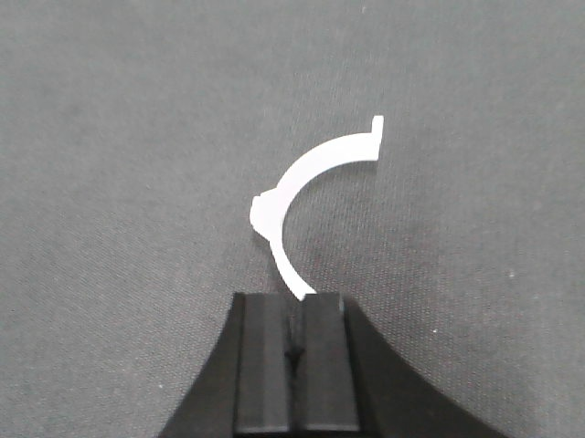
> From where the camera sits, does point (x=59, y=264) lie nearer than point (x=130, y=39)? Write 1 for yes and 0 for no.
1
> is point (x=290, y=101) nearer to camera compared to point (x=107, y=316)
Write 1 for yes and 0 for no.
0
> What's the depth of point (x=279, y=255) in this frame, in centimetres? Leave out the unit.
26.1
> Which of the two, point (x=99, y=328) or point (x=544, y=85), is further from the camera?
point (x=544, y=85)
